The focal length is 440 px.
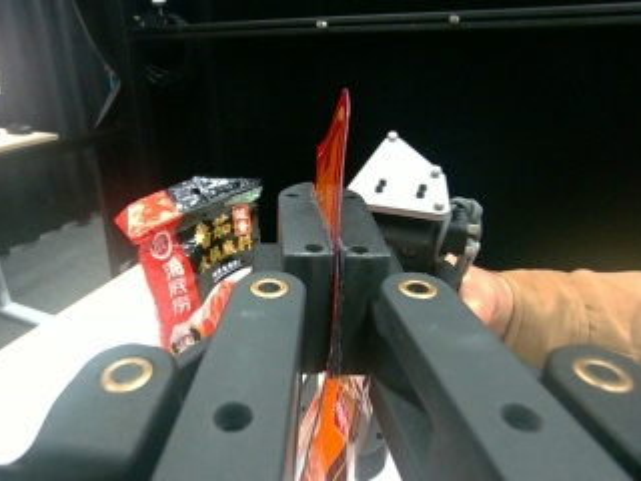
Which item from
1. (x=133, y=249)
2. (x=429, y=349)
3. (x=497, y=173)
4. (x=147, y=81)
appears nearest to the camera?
(x=429, y=349)

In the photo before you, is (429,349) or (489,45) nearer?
(429,349)

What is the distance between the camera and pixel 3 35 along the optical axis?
1942 mm

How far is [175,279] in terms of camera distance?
393mm

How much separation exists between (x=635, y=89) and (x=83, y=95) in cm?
254.7

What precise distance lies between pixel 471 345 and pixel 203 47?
5.072 feet

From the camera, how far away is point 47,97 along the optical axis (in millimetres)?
2200

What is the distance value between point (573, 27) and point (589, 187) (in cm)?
37.1

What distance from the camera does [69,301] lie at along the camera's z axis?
1.777 m

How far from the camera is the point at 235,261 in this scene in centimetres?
46.5

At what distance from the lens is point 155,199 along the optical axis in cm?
38.1

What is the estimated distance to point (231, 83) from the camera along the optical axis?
1.416 meters

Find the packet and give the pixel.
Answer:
[329,175]

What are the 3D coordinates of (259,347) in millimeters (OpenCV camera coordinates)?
(-9, 16, 63)

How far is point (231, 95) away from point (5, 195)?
1482 millimetres

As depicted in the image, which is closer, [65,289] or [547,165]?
[547,165]

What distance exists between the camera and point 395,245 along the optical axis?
9.60 inches

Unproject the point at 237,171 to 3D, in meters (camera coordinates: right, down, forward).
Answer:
(-0.295, -0.243, 1.513)
